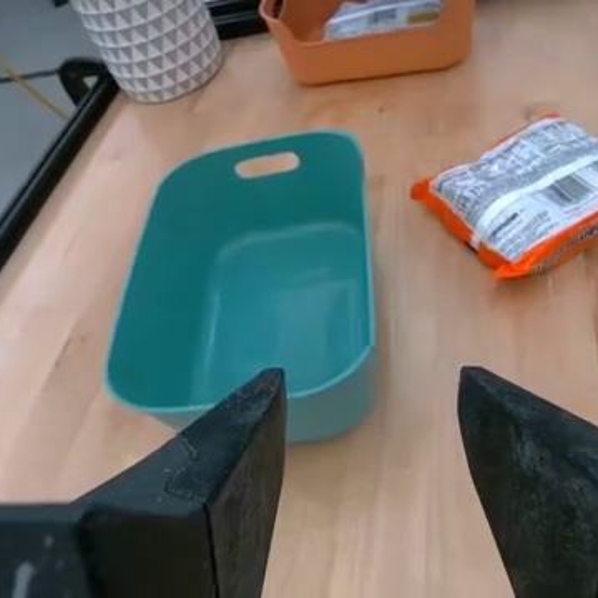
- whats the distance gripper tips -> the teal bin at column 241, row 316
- 0.288 metres
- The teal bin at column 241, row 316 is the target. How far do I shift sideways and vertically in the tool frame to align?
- 0.071 metres left, 0.085 metres down
